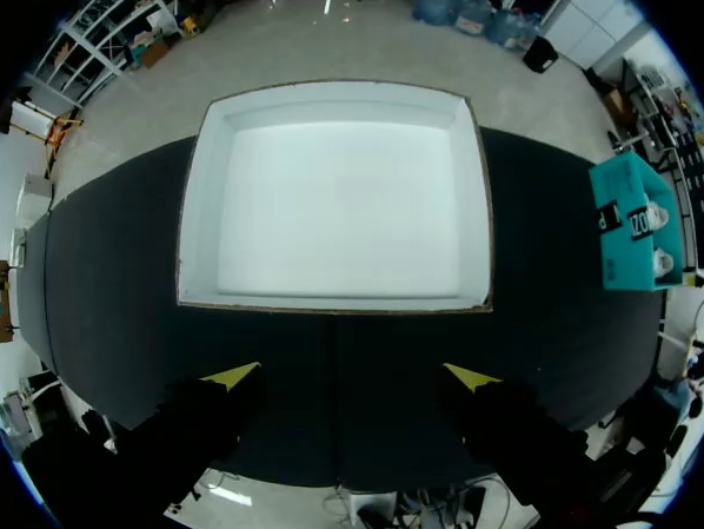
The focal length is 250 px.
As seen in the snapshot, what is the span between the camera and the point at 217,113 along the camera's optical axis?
289mm

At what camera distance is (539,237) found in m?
0.35

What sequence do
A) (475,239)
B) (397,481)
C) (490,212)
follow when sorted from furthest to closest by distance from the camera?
(397,481)
(475,239)
(490,212)

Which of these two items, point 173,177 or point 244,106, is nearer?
point 244,106

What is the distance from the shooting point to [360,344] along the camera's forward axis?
34.6cm

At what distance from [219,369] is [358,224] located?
32.6 cm

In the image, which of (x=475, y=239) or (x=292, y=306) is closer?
(x=292, y=306)

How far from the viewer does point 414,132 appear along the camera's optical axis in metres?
0.36

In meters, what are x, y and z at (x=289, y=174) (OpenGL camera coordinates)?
(-0.097, 0.138, -0.357)

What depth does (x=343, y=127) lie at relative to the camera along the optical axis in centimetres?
35.9

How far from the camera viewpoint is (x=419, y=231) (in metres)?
0.35

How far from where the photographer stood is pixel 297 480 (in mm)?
334

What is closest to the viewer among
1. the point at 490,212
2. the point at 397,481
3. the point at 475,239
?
the point at 490,212

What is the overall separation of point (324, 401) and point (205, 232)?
0.31 meters

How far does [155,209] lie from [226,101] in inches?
9.94

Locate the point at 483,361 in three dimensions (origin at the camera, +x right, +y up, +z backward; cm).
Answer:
(21.3, -15.5, -34.1)

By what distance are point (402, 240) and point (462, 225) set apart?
0.304 ft

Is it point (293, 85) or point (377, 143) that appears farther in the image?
point (377, 143)

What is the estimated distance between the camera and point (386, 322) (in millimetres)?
347

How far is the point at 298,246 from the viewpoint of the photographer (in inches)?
13.83

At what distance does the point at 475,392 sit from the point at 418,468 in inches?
17.07

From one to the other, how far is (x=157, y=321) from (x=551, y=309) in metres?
0.73

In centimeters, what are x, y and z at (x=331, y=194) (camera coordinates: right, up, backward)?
(-3.0, 10.2, -35.5)
